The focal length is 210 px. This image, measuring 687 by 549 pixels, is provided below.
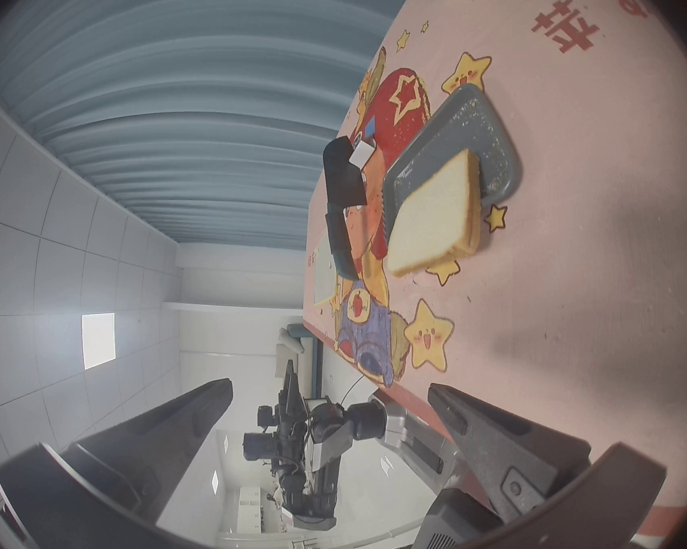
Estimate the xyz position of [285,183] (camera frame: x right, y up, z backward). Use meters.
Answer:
(-0.453, 0.734, -1.576)

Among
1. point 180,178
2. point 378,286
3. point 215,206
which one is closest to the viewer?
point 378,286

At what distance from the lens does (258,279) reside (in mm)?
3941

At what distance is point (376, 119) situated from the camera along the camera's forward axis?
30.2 centimetres

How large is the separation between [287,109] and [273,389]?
15.451ft

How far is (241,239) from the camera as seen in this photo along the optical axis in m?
3.253

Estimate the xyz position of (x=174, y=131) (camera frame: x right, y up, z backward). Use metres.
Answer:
(-0.962, 0.843, -0.856)

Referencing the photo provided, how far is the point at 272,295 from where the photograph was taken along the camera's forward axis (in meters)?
4.016

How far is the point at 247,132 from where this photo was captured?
3.214ft

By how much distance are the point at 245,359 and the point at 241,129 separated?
4.230 m

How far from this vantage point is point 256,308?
139.85 inches

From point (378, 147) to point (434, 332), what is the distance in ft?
0.899

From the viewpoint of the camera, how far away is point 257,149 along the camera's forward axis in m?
1.128

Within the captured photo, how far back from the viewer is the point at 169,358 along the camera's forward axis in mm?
3087

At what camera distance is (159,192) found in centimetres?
152.5

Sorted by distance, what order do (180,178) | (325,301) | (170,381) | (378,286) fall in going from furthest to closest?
(170,381)
(180,178)
(325,301)
(378,286)

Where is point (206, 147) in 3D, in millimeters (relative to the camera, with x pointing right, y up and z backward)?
(-854, 817, -1051)

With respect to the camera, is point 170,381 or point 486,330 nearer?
point 486,330

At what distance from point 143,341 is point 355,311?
3711 millimetres

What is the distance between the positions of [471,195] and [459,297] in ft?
0.246

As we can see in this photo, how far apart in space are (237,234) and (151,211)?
1.286m

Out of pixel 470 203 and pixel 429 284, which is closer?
pixel 470 203

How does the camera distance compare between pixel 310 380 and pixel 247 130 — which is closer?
pixel 247 130
